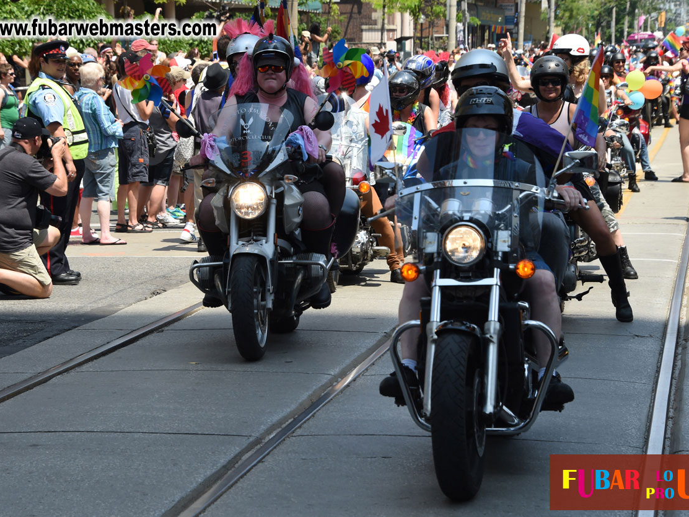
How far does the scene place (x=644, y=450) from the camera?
4.74m

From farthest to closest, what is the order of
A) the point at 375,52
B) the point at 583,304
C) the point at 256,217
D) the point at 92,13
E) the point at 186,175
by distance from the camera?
the point at 375,52
the point at 92,13
the point at 186,175
the point at 583,304
the point at 256,217

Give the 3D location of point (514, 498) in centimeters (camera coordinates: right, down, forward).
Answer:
(63, 89, 414)

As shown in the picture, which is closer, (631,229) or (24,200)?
(24,200)

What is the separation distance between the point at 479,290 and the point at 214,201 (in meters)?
2.68

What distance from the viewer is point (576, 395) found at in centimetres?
561

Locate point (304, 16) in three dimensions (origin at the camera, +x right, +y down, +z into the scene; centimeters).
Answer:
(-182, -1100, 5100)

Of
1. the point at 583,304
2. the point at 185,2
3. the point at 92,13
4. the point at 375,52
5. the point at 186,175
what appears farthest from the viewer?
the point at 185,2

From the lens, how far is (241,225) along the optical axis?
6445 mm

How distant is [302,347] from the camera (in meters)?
6.82

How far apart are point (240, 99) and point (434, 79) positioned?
320cm

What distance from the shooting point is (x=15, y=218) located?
27.5ft

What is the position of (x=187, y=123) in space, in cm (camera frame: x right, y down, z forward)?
(-93, -80, 666)

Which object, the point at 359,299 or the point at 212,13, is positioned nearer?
the point at 359,299

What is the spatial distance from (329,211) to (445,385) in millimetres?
3296

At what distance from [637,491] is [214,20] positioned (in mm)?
23460

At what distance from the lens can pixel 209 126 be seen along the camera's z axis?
6.84m

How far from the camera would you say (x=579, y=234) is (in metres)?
8.21

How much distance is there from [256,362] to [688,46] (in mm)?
15997

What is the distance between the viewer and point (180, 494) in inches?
164

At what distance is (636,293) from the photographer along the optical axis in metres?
8.59

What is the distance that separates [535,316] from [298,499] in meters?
1.21

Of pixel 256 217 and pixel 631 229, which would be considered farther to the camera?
pixel 631 229
